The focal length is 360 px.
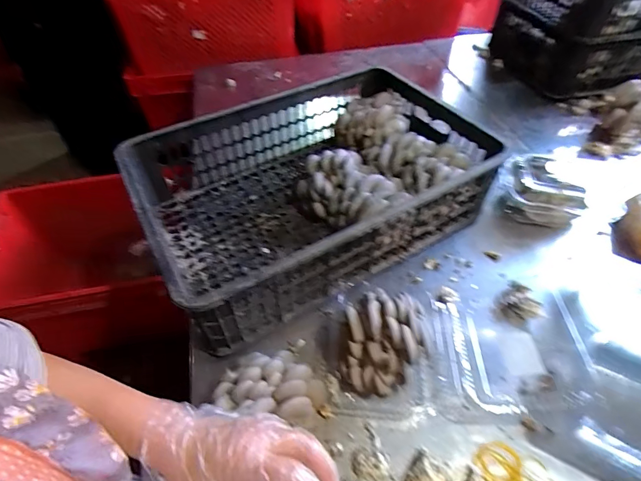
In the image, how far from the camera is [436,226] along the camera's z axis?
2.222 ft

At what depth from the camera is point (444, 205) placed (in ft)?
2.052

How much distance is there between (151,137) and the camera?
0.653 metres

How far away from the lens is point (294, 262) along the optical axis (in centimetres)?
47.6

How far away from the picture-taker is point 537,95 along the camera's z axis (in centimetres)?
100.4

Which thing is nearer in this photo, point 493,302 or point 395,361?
point 395,361

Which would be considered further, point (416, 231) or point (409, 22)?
point (409, 22)

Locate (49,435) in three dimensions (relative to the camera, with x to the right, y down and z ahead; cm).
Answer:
(-16.6, 11.9, 22.3)

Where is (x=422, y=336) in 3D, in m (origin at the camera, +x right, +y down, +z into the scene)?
(0.137, 0.128, 0.492)

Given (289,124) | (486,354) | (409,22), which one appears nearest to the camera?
(486,354)

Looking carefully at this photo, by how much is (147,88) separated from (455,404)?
4.417 feet

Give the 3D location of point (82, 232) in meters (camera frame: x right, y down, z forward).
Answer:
(-0.769, -0.026, 1.164)

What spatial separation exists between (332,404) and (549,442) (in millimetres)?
281

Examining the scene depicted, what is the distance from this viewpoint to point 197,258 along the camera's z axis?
67.4cm

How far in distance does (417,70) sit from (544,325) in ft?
2.999

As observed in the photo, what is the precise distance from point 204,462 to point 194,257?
43.4 centimetres

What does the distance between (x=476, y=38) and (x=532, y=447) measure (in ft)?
4.107

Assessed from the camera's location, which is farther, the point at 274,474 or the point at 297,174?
the point at 297,174

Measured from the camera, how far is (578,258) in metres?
0.665

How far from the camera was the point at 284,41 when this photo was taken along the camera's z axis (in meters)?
1.353

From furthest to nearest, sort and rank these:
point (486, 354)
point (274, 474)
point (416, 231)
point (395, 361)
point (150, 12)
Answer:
point (150, 12)
point (416, 231)
point (486, 354)
point (395, 361)
point (274, 474)

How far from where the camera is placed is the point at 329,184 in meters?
0.689

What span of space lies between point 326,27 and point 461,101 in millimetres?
579
